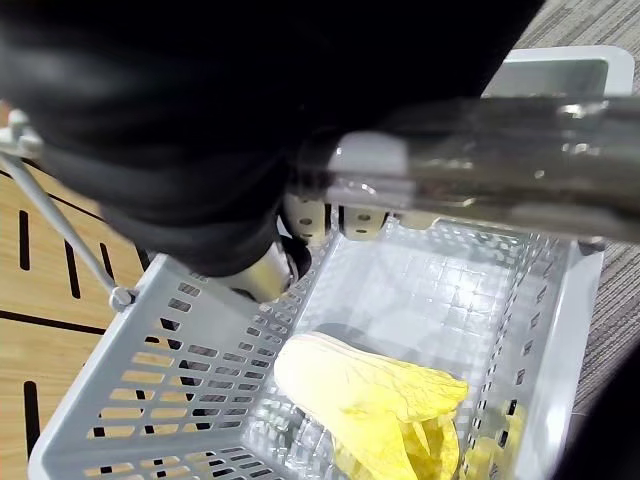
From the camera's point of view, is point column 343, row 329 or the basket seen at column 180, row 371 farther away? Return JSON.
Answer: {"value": "point column 343, row 329"}
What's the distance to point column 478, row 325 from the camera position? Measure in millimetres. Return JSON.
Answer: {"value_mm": 310}
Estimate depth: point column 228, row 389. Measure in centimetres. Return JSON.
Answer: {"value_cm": 31.7}
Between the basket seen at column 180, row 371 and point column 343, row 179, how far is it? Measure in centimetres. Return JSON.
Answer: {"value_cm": 26.1}
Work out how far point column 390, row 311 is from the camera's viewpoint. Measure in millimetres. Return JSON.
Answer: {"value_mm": 350}
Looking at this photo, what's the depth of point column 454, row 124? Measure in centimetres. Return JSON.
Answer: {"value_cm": 5.6}
